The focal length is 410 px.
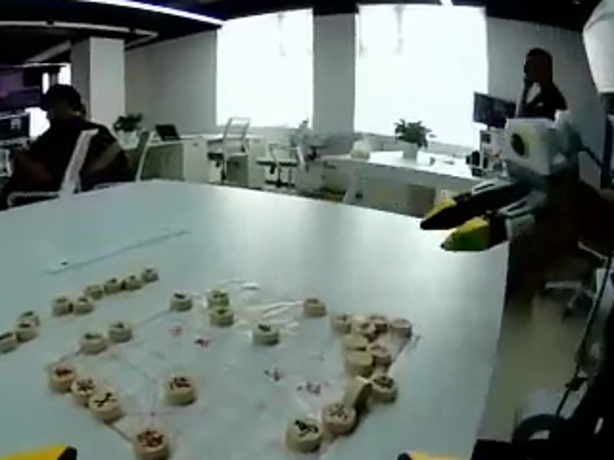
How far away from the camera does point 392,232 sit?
83.3 centimetres

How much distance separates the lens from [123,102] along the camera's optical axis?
5467 mm

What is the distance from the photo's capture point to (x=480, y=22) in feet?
12.763

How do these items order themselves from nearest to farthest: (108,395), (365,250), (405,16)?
(108,395), (365,250), (405,16)

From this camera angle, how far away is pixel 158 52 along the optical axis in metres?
5.530

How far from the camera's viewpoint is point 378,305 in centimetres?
50.1

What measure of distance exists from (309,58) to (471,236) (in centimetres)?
490.4

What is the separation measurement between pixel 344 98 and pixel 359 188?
7.251ft

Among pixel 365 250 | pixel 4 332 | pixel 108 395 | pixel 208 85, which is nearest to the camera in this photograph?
pixel 108 395

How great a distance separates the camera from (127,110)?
5.926 metres

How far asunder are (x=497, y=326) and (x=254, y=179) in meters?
4.381

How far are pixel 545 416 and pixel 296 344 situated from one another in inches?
13.37

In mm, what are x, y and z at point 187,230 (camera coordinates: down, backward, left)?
(1, -761, 231)

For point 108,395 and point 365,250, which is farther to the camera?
point 365,250

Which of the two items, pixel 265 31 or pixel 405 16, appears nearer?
pixel 405 16

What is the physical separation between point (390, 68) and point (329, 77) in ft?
2.539

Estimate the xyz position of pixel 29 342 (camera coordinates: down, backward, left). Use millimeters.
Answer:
(114, -336, 285)

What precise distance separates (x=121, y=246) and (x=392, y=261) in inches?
18.43

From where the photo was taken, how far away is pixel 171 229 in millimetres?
766

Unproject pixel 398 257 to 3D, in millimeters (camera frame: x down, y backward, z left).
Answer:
(45, -686, -158)

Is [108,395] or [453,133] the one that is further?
[453,133]

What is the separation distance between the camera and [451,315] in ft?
1.590

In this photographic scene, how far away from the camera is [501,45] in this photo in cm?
385.9
